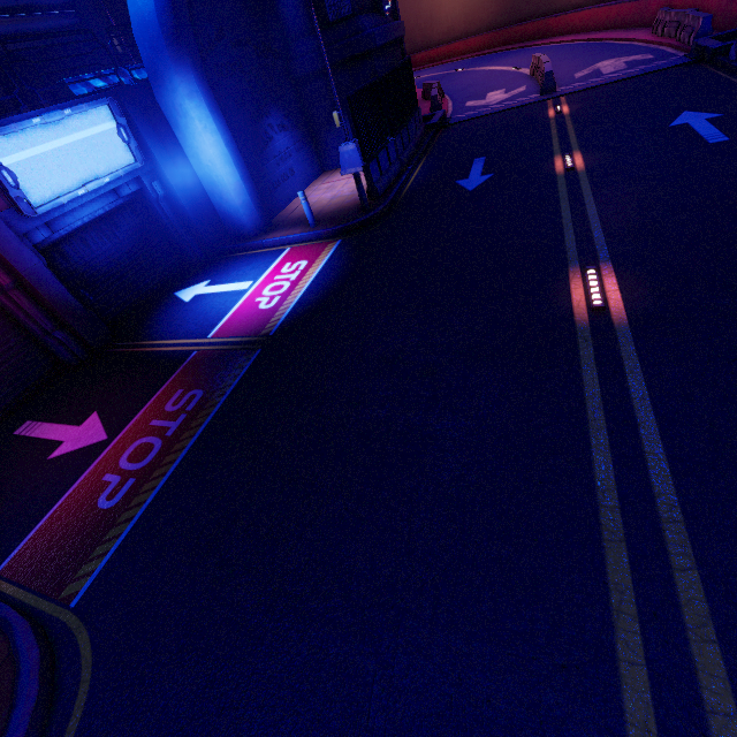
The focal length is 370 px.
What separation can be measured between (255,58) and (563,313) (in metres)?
13.7

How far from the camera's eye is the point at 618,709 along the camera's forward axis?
261cm

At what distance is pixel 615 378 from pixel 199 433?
20.2 feet

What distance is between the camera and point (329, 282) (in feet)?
28.9

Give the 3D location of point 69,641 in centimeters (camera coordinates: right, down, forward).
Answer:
(-333, 305, 411)

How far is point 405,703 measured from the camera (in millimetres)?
2955

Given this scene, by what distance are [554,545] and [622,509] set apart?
0.75 meters

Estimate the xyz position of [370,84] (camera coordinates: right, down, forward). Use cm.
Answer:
(5, -881, 1144)

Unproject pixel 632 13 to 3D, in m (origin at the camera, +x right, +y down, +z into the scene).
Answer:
(15.63, -21.01, 21.80)

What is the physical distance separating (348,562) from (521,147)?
13.5m

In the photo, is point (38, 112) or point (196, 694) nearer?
point (196, 694)

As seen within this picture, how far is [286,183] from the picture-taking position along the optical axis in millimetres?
14156

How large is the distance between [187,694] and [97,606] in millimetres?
1777

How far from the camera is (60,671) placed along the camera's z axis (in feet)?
12.8

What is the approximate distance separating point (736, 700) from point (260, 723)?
3.54m

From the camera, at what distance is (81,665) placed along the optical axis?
12.8 ft

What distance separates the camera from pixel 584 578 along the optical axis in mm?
3223

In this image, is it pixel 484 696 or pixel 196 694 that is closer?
pixel 484 696

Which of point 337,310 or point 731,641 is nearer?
point 731,641

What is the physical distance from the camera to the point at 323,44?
12.8 metres

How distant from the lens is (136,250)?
37.2ft

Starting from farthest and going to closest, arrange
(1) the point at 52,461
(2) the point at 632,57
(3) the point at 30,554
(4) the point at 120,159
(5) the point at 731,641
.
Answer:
(2) the point at 632,57, (4) the point at 120,159, (1) the point at 52,461, (3) the point at 30,554, (5) the point at 731,641

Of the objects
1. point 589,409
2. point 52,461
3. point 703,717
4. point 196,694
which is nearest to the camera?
point 703,717
